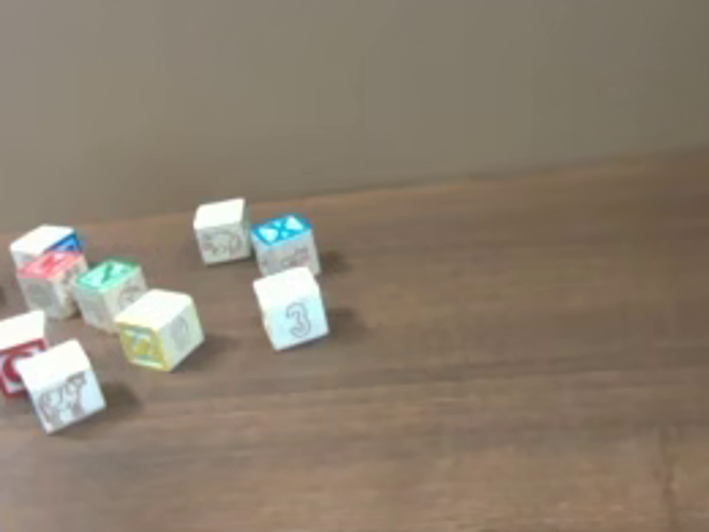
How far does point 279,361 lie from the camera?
47.0cm

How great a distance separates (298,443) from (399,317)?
10.6 cm

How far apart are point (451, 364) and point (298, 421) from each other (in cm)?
8.0

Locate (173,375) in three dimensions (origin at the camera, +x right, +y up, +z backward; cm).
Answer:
(-9.4, -5.7, -47.8)

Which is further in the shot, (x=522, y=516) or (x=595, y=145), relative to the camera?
(x=595, y=145)

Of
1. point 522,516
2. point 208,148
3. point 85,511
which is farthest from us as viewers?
point 208,148

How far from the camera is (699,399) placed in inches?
15.16

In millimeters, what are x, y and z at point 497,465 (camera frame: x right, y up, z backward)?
(61, -83, -373)

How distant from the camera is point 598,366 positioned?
1.368ft

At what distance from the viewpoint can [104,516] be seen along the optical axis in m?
0.392

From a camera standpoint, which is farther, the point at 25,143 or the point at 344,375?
the point at 25,143

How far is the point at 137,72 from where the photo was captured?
2.043 feet

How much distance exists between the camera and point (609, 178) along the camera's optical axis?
0.593m

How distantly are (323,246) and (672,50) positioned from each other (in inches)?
10.64

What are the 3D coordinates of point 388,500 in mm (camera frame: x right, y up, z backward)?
(15, -95, -368)

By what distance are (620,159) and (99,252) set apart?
0.373m

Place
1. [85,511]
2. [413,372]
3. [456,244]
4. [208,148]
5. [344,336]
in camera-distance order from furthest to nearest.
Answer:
[208,148]
[456,244]
[344,336]
[413,372]
[85,511]

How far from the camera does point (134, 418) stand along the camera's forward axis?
1.475ft

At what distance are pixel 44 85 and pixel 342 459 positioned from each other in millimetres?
385

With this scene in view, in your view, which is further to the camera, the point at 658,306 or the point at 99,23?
the point at 99,23

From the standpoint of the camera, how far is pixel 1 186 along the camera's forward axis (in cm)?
67.8

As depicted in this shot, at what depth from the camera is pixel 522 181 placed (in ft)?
2.009

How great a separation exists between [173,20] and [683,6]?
343 millimetres
